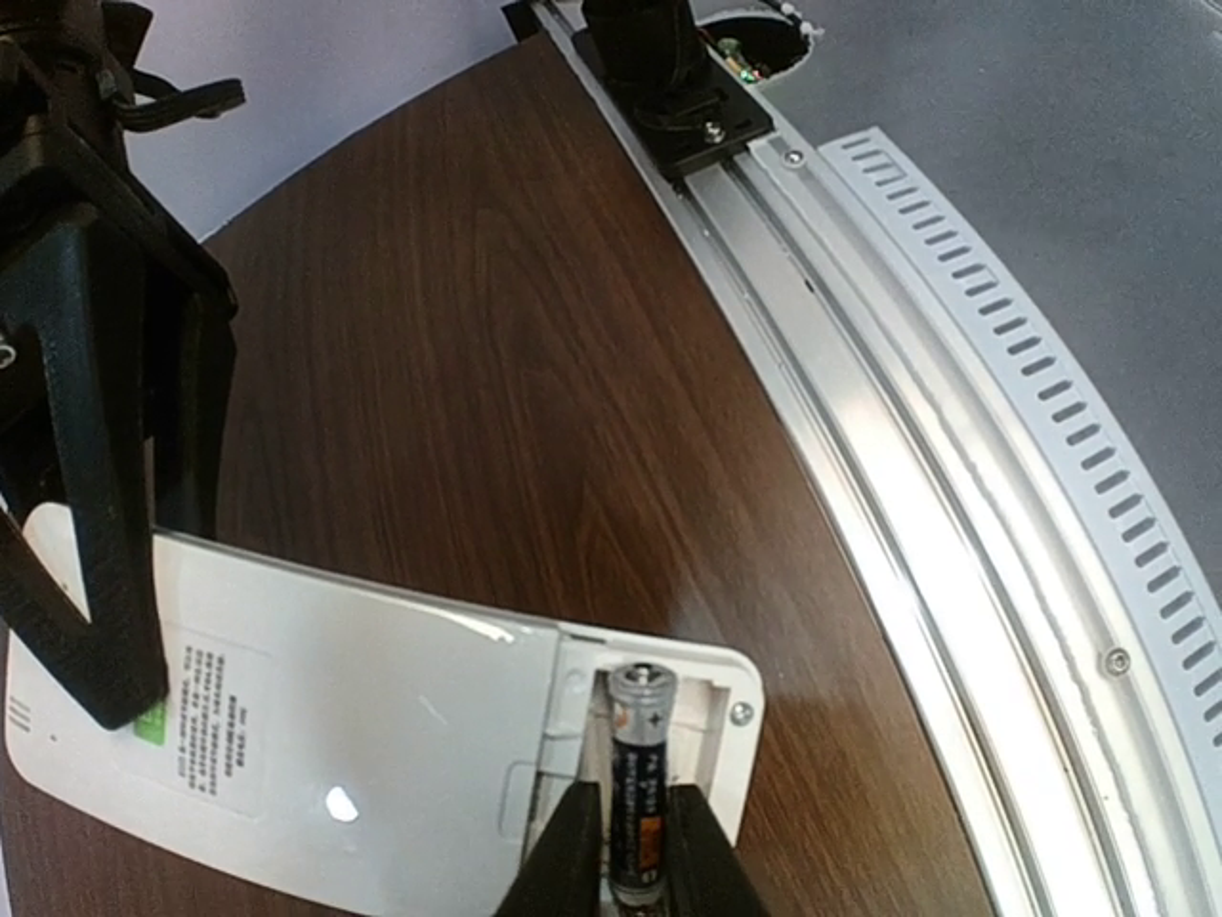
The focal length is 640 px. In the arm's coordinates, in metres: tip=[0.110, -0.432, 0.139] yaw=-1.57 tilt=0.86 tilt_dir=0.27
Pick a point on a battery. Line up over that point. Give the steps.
Battery: at (642, 686)
Spot straight below the gripper: (634, 811)
Gap right in the image ≈ 0.005 m
Gap up in the image ≈ 0.019 m
Image right, in the arm's axes = (cos(yaw), sin(yaw)) = (cos(-1.57), sin(-1.57)) = (0.001, -1.000)
Image up, in the arm's axes = (-sin(yaw), cos(yaw)) = (1.000, 0.001)
Move = gap right × image right + gap up × image up = 0.005 × (0.001, -1.000) + 0.019 × (1.000, 0.001) = (0.019, -0.005) m
Target = tip + move = (0.110, -0.432) + (0.019, -0.005) = (0.129, -0.437) m
Length of the move = √(0.019² + (-0.005)²) = 0.01965 m
Lined up to begin with (within 0.02 m)? 0.01965 < 0.02, so yes
